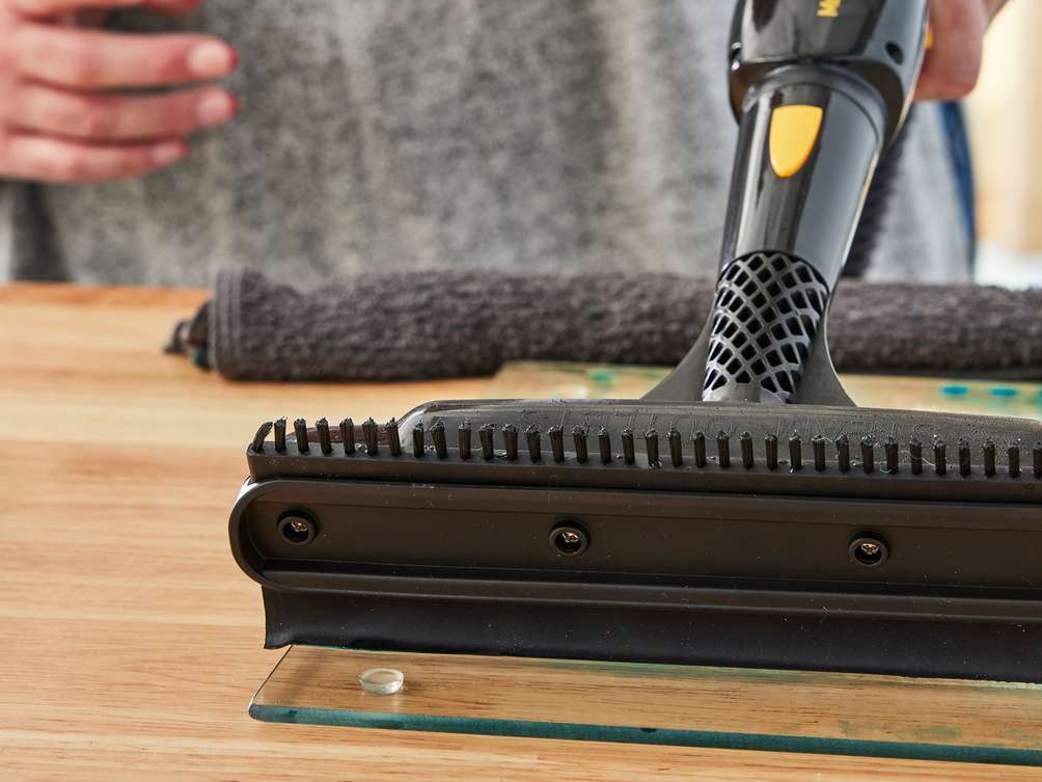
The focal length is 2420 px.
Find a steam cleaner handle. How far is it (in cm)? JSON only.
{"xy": [819, 84], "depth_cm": 82.2}
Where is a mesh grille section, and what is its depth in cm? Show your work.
Pixel: (763, 327)
Edges: (737, 399), (788, 255)
Span in pixels = sqrt((788 - 737)**2 + (399 - 255)**2) = 153 px
Actual span ~ 4.8 cm
Depth = focal length * actual span / span in pixels = 2420 * 4.8 / 153 = 75.9 cm
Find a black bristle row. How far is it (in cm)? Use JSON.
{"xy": [724, 449], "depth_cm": 65.0}
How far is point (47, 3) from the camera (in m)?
1.114
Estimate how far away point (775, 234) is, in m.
0.778
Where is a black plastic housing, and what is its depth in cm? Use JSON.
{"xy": [737, 541], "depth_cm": 65.3}
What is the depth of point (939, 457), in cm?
64.7
